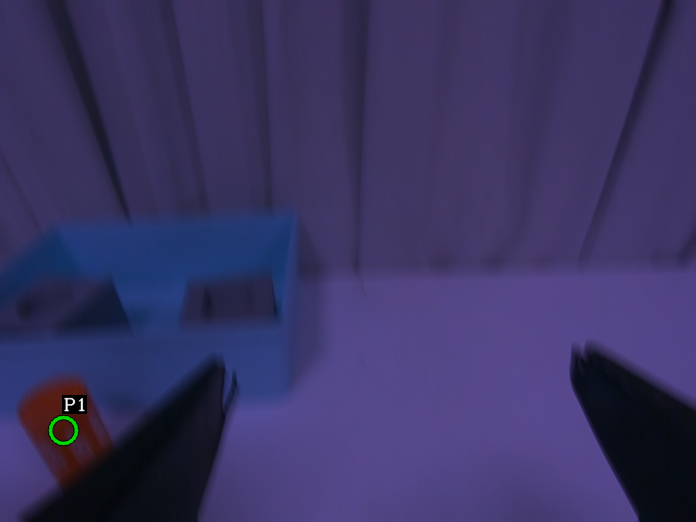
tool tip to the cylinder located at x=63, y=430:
33cm
